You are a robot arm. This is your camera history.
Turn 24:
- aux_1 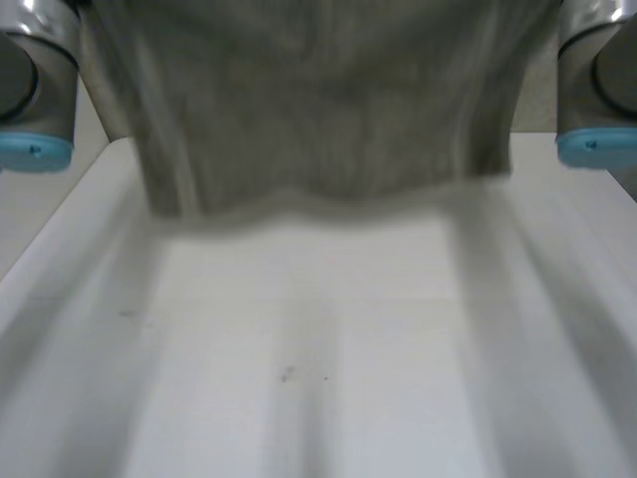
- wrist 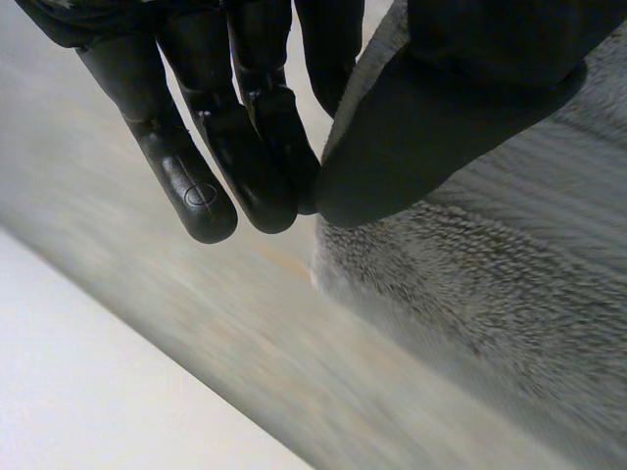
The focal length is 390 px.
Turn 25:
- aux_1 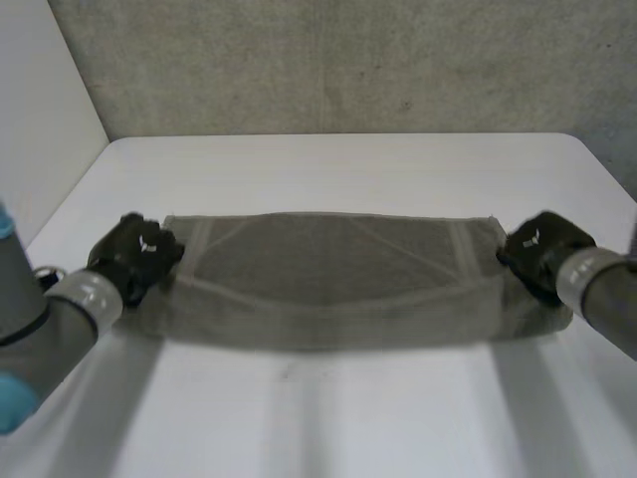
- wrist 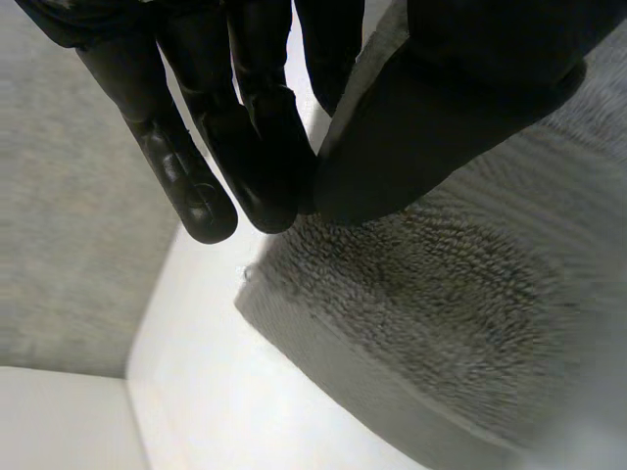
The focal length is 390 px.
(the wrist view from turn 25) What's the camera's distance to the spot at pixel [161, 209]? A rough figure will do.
The camera is 643 mm from the spot at pixel [161, 209].
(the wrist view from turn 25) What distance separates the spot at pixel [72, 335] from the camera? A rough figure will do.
About 604 mm.
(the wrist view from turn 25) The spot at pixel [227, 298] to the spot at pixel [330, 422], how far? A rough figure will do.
approx 201 mm
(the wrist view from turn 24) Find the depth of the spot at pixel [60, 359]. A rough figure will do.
574 mm, roughly.
